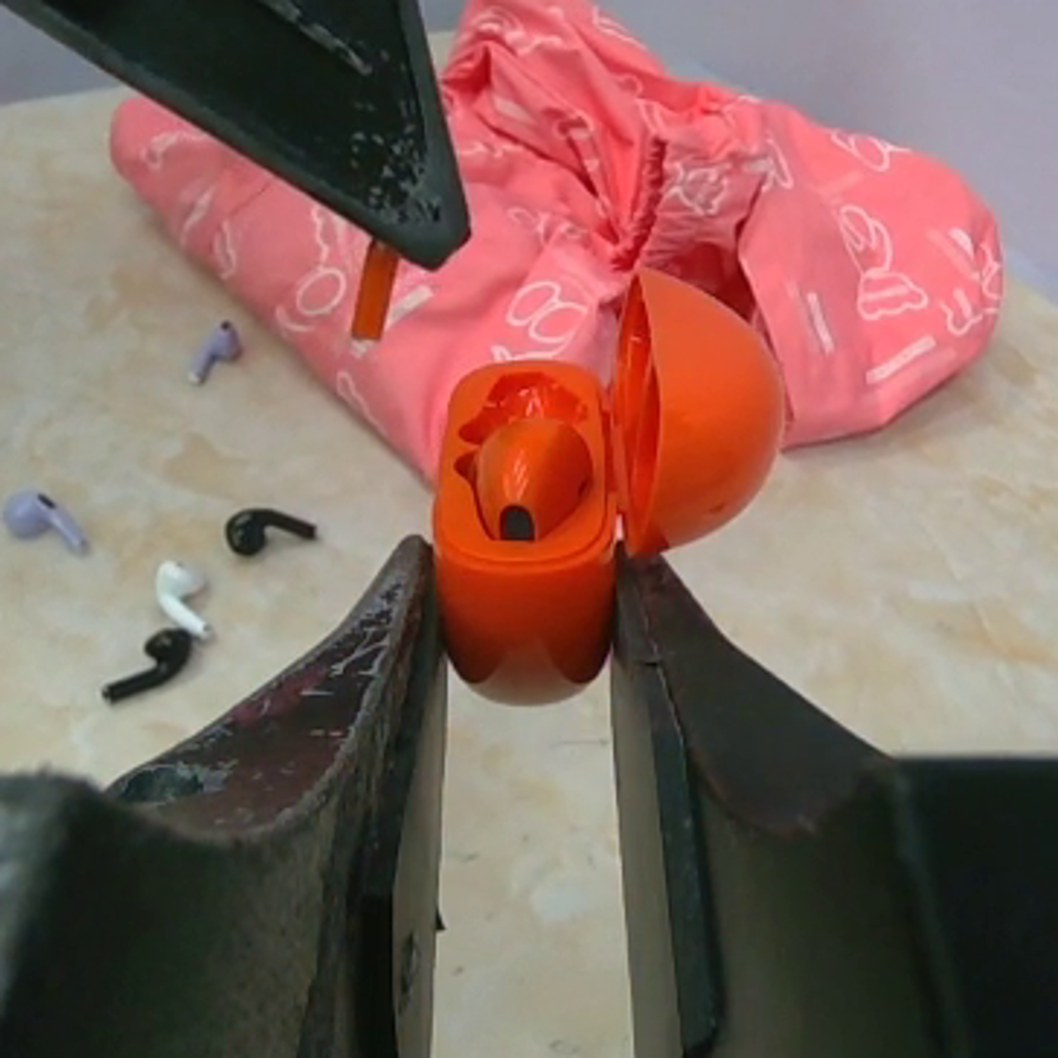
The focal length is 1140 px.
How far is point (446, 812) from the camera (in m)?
0.349
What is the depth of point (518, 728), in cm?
37.6
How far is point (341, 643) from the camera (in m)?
0.107
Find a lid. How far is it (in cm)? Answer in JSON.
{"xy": [696, 393], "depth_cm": 12.0}
